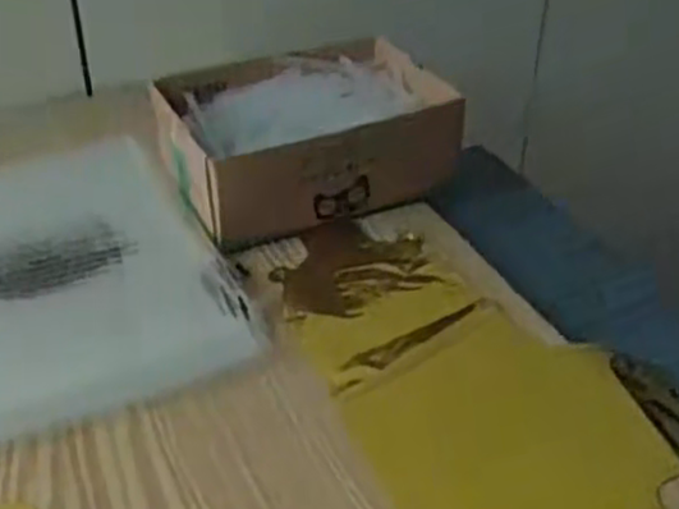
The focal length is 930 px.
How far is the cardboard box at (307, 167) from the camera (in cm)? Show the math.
Opposite edges: (168, 167), (464, 108)
Physical span ~ 21.0 cm
Span in pixels = sqrt((464 - 168)**2 + (167 - 108)**2) = 302 px
Distance from the camera = focal length * physical span / span in pixels = 930 * 21.0 / 302 = 64.7 cm
